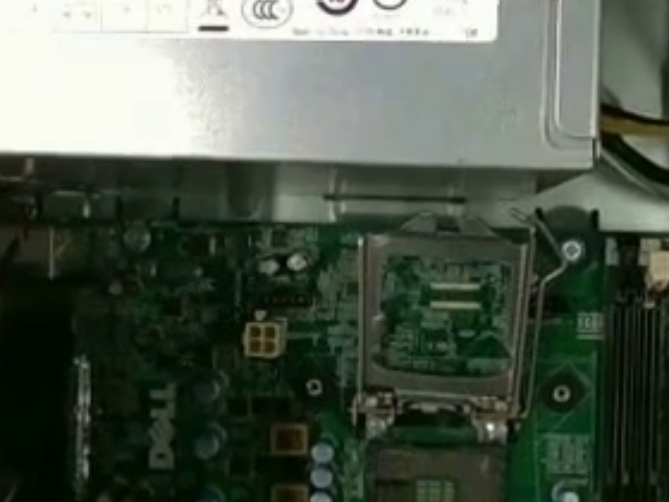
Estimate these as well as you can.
pixel <359, 254> z-depth (centimeters) = 27.2
viewer distance to the green motherboard at <213, 443> (centimeters) = 29.4
distance camera to pixel <388, 295> (centimeters) = 28.8
real distance pixel <106, 362> to the green motherboard at <213, 443> (centimeters) = 4.2
spatial distance pixel <388, 295> to pixel <354, 500> (centimeters) = 6.3
